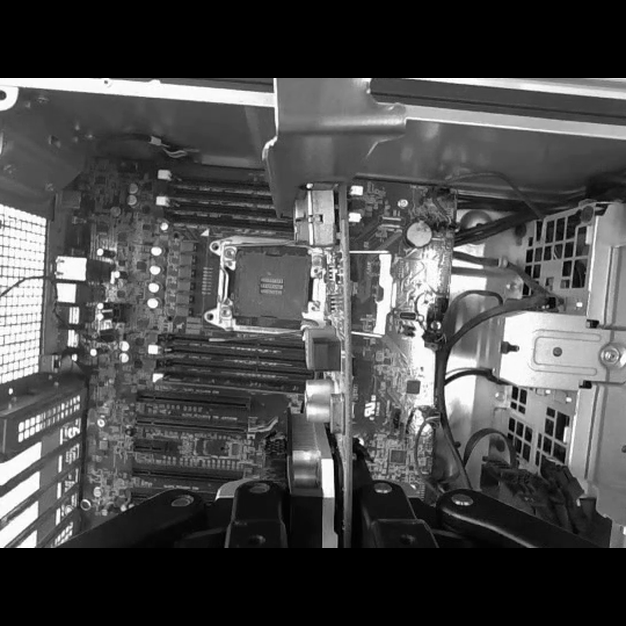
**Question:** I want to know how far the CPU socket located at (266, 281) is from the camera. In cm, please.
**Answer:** 36.1 centimetres

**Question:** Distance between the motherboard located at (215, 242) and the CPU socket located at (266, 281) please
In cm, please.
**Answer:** 5.1 centimetres

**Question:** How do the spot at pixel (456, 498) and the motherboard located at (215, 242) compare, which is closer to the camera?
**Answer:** The spot at pixel (456, 498)

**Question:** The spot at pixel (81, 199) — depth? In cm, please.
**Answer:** 33.9 centimetres

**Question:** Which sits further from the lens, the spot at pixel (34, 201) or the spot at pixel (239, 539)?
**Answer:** The spot at pixel (34, 201)

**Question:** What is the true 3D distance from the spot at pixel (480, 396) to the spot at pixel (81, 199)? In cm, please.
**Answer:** 35.7 centimetres

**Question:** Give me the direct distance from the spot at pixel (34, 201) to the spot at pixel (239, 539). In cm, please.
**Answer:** 29.6 centimetres

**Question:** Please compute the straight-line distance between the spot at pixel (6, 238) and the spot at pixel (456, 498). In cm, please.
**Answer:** 29.1 centimetres

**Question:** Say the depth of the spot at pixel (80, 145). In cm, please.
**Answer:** 29.9 centimetres

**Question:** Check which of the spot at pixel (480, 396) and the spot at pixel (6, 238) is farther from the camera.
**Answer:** The spot at pixel (480, 396)

